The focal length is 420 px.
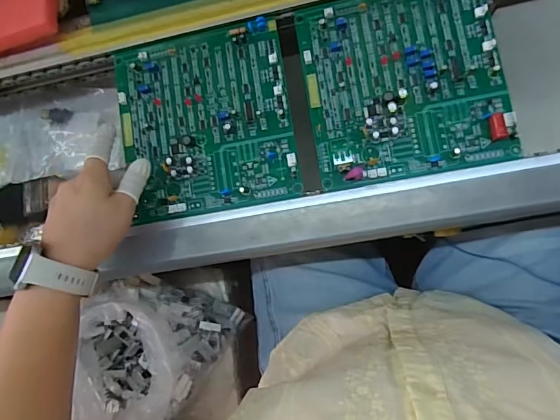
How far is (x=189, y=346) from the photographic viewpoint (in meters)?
0.558

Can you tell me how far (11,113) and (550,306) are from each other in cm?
70.2

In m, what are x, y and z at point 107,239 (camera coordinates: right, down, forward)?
(-0.144, 0.024, 0.350)

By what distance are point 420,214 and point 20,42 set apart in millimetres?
433

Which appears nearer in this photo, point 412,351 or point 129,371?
point 412,351

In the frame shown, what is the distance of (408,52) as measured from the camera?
0.399m

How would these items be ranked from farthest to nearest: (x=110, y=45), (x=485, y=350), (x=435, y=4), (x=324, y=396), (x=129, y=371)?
(x=129, y=371), (x=110, y=45), (x=435, y=4), (x=485, y=350), (x=324, y=396)

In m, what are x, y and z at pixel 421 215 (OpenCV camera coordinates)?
(0.127, 0.005, 0.379)

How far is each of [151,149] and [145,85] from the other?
2.73 inches

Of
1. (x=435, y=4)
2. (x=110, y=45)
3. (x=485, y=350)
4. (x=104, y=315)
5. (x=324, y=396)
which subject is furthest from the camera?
(x=104, y=315)

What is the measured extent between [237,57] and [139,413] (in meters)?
0.430

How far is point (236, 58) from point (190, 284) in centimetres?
33.4

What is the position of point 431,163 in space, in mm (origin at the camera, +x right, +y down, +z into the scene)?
(139, -43, 389)

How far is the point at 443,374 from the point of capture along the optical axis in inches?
11.12

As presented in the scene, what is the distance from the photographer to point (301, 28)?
0.420 metres

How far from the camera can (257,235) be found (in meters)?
0.398

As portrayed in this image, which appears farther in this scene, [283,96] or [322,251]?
[322,251]

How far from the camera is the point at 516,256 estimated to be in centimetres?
50.4

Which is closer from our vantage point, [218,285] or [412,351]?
[412,351]

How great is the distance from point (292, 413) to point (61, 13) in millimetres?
447

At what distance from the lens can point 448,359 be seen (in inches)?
11.92

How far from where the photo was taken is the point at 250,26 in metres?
0.422

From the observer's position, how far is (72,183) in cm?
35.6
